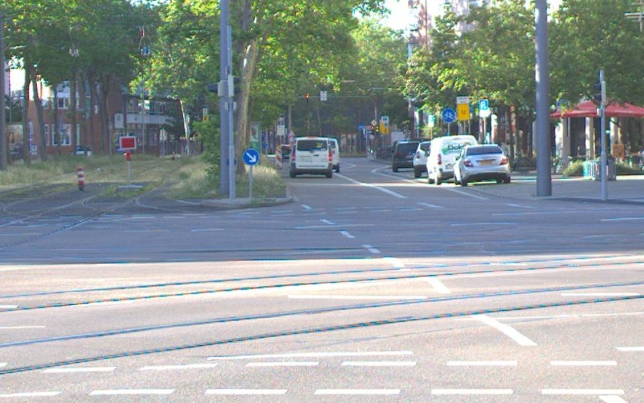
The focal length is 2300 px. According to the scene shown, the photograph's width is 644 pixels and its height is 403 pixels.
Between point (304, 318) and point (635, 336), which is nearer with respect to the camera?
point (635, 336)

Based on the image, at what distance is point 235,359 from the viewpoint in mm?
16849

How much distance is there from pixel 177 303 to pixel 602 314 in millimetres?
4433

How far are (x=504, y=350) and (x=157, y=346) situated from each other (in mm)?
2889

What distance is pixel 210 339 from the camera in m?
18.7

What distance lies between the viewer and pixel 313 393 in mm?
14247

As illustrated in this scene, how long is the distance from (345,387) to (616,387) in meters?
1.74

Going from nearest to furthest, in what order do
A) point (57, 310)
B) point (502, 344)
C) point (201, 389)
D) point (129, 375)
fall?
point (201, 389)
point (129, 375)
point (502, 344)
point (57, 310)

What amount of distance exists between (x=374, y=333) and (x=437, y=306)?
106 inches

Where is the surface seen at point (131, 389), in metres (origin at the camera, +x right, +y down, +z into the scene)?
(-1.21, 1.18, 14.68)

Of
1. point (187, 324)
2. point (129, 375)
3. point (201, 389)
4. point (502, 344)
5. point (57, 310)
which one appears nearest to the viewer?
point (201, 389)

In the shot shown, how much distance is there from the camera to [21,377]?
16000 millimetres

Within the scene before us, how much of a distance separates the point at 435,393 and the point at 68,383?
262 cm

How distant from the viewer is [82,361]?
56.6 ft

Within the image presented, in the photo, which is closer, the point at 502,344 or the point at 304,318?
the point at 502,344

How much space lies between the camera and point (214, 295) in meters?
23.8

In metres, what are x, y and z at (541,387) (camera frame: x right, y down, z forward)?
(1.40, 1.18, 14.66)

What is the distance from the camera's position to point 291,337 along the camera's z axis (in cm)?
1881

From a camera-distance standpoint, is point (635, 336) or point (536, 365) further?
point (635, 336)

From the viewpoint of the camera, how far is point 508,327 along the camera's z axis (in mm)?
19282

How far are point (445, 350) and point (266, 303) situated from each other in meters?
5.42

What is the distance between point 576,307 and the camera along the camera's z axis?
71.4 feet

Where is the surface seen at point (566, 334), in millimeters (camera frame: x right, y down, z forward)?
(1954, 1060, 18316)
